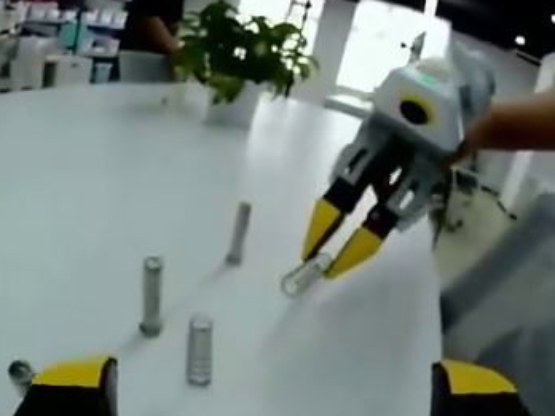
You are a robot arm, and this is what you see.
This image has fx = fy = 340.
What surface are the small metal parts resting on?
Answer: A white tabletop
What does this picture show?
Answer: A robotic gripper with yellow-tipped fingers is at a small metal spring on a white table, with other small metal parts and a leafy plant nearby.
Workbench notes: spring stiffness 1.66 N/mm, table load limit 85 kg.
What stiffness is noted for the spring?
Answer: The spring's stiffness is noted as 1.66 N/mm.
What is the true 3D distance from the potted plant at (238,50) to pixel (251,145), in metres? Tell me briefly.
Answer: Measured point to point, the potted plant at (238,50) and pixel (251,145) are 0.267 m apart.
